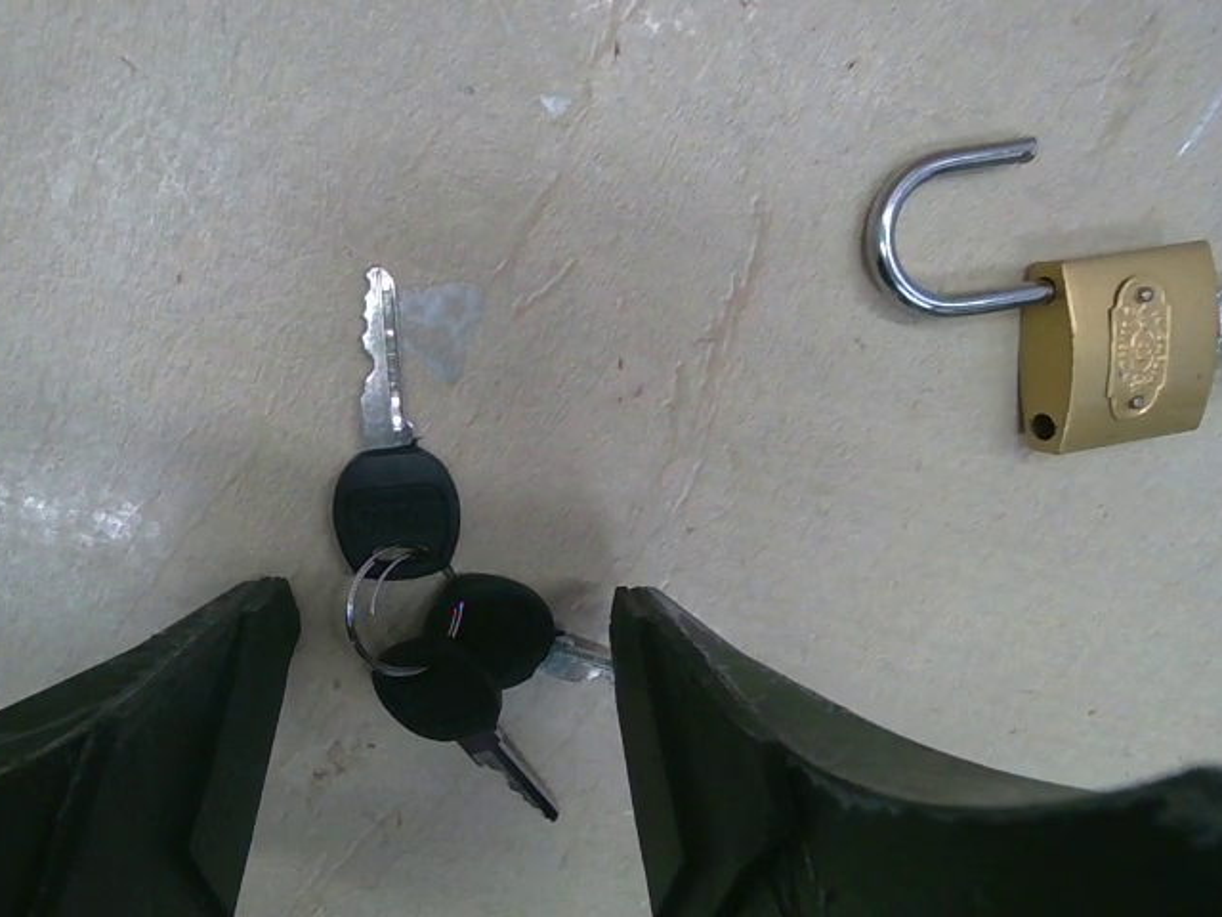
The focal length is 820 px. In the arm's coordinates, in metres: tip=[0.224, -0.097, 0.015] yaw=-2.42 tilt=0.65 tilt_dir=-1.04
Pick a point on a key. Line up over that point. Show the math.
Key: pixel (398, 511)
Where the gripper would land: (446, 594)
Offset right in the picture ≈ -0.010 m
Offset up in the picture ≈ 0.016 m
Picture right, in the arm's axes = (cos(yaw), sin(yaw)) = (cos(-2.42), sin(-2.42)) = (-0.751, -0.661)
Picture up, in the arm's axes = (-sin(yaw), cos(yaw)) = (0.661, -0.751)
Move = offset right × picture right + offset up × picture up = -0.010 × (-0.751, -0.661) + 0.016 × (0.661, -0.751) = (0.018, -0.005) m
New position = tip + move = (0.224, -0.097) + (0.018, -0.005) = (0.242, -0.102) m
Distance to move = √(0.018² + (-0.005)²) = 0.019 m
Lined up already (within 0.02 m)? 0.019 < 0.02, so yes
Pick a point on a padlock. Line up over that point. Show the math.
Padlock: pixel (1135, 325)
Where the gripper would land: (446, 594)
Offset right in the picture ≈ 0.126 m
Offset up in the picture ≈ 0.051 m
Picture right, in the arm's axes = (cos(yaw), sin(yaw)) = (cos(-2.42), sin(-2.42)) = (-0.751, -0.661)
Picture up, in the arm's axes = (-sin(yaw), cos(yaw)) = (0.661, -0.751)
Move = offset right × picture right + offset up × picture up = 0.126 × (-0.751, -0.661) + 0.051 × (0.661, -0.751) = (-0.061, -0.122) m
New position = tip + move = (0.224, -0.097) + (-0.061, -0.122) = (0.163, -0.219) m
Distance to move = √((-0.061)² + (-0.122)²) = 0.136 m
Lined up already (within 0.02 m)? 0.136 ≥ 0.02, so no
